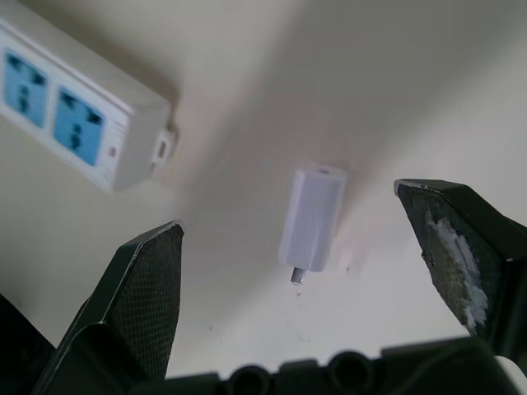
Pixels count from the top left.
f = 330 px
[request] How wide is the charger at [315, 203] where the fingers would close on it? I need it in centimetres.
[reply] 2.6 cm
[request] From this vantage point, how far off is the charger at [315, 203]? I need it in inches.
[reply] 6.5 in
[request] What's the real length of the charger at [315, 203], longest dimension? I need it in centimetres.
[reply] 7.0 cm
